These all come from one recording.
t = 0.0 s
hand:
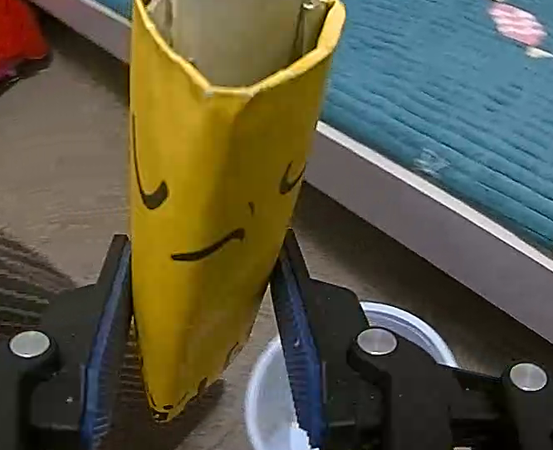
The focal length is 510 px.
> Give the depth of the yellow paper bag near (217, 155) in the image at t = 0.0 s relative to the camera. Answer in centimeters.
Roughly 7.0 centimeters.
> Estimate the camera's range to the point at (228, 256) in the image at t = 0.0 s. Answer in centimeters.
Its depth is about 9.0 centimeters.
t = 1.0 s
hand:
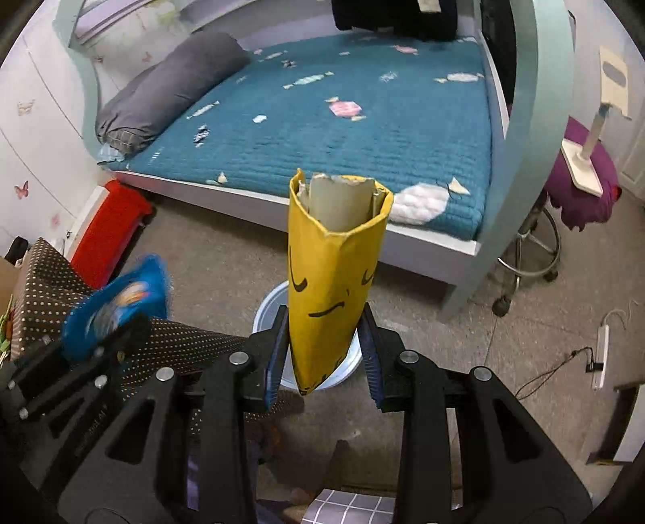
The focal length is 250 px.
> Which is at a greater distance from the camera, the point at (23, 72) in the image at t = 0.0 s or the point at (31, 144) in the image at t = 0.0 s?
the point at (23, 72) in the image at t = 0.0 s
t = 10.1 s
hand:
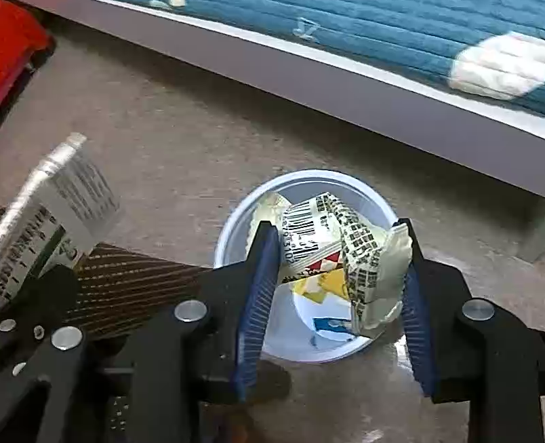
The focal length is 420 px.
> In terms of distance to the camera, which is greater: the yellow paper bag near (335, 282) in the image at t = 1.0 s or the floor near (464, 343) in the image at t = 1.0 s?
Farther: the floor
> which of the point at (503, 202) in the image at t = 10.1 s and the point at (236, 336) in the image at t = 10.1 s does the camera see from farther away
I'd go with the point at (503, 202) in the image at t = 10.1 s.
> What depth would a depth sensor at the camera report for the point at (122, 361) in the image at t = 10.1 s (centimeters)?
Approximately 8.0 centimeters.
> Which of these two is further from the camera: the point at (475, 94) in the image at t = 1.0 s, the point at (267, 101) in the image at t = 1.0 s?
The point at (267, 101) in the image at t = 1.0 s is further.
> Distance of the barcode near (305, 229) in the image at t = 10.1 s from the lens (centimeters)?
Roughly 12.0 centimeters from the viewpoint.
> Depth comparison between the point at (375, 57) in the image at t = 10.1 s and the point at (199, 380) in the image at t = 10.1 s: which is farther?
The point at (375, 57) in the image at t = 10.1 s sits farther back.
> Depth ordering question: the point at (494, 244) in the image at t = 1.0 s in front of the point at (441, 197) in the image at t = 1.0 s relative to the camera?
Yes.
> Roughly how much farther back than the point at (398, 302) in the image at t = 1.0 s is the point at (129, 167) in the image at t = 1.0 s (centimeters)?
14.7 centimeters farther.
